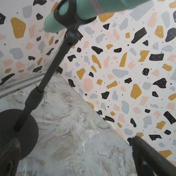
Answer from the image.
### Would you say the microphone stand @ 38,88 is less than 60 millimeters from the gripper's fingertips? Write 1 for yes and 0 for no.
0

